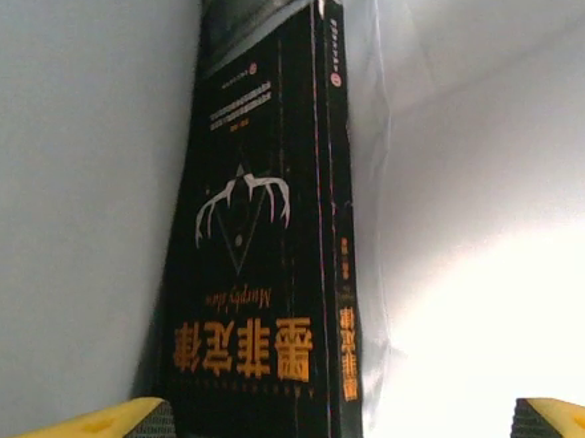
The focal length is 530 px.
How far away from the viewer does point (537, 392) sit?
0.605 ft

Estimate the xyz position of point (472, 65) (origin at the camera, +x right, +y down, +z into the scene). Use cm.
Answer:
(8.1, -6.9, 22.8)

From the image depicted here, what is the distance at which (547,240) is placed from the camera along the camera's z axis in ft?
0.62

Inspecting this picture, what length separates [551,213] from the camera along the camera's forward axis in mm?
191

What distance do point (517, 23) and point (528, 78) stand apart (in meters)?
0.03

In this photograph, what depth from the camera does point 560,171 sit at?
0.19m

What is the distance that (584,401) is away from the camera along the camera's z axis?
0.17 metres

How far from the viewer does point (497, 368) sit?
0.653ft

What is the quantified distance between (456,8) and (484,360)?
0.16 m

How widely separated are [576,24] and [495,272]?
3.99 inches

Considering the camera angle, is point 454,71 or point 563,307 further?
point 454,71

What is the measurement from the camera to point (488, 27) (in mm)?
224

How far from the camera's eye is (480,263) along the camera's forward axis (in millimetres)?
212

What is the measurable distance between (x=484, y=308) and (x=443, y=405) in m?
0.04

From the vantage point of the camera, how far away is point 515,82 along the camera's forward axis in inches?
8.26

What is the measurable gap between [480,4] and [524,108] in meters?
0.06

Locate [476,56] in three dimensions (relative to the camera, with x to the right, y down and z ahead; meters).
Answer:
(0.082, -0.073, 0.228)

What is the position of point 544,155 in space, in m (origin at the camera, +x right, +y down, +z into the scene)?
(0.098, -0.025, 0.196)

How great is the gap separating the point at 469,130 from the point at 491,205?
0.118ft
